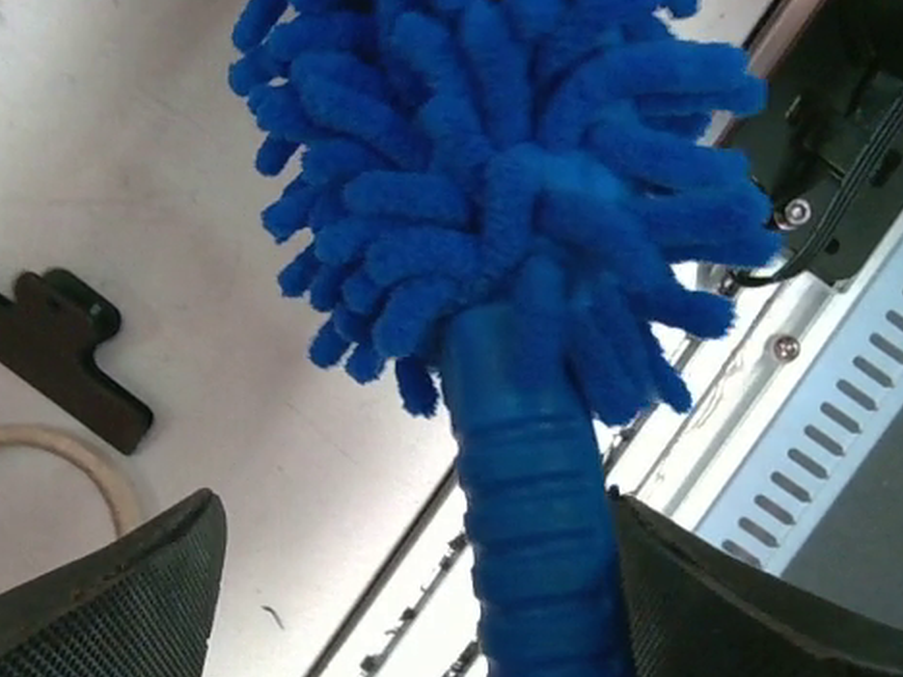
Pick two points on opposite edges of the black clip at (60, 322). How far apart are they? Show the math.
Physical size ≈ 4.3 cm
Edges: (21, 376), (88, 286)
Apparent size = √((88 - 21)² + (376 - 286)²) = 112 px
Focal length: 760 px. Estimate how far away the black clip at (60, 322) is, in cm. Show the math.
Depth = focal length · physical size / apparent size = 760 · 4.3 / 112 = 29.2 cm
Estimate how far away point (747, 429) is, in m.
0.298
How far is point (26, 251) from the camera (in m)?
0.292
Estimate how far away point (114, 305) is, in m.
0.294
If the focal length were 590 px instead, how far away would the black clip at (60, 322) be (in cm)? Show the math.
Depth = focal length · physical size / apparent size = 590 · 4.3 / 112 = 22.7 cm
